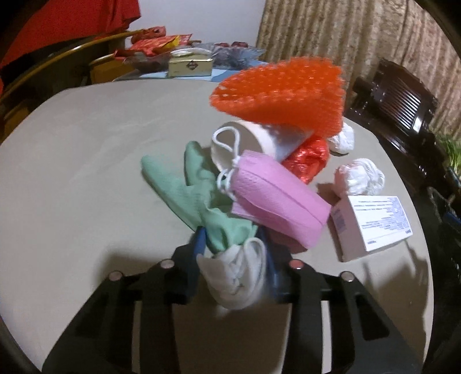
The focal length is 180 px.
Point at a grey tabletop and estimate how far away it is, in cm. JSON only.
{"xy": [86, 144], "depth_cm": 18.9}
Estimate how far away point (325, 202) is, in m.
0.127
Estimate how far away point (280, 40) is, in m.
1.576
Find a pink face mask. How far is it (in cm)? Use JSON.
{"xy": [276, 198], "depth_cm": 10.4}
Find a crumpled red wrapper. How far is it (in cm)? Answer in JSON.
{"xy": [308, 161], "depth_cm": 15.4}
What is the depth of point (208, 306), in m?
0.099
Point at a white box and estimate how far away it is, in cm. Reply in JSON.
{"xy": [371, 224], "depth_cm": 11.8}
